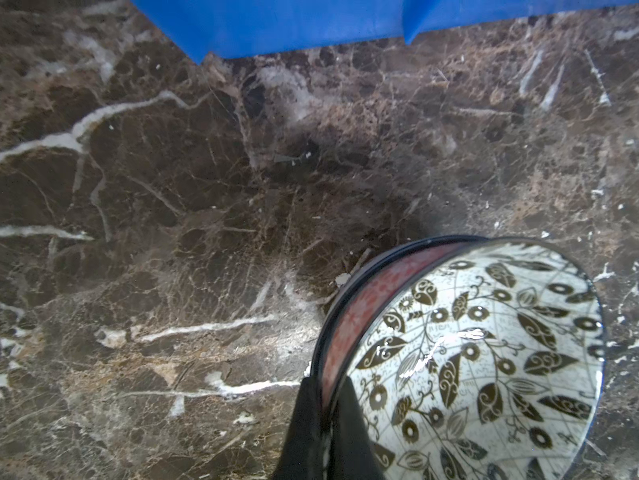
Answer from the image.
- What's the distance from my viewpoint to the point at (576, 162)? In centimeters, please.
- ~16 centimeters
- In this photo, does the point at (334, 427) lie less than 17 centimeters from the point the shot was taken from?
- Yes
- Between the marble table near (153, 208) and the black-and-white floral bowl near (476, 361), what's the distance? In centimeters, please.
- ~19 centimeters
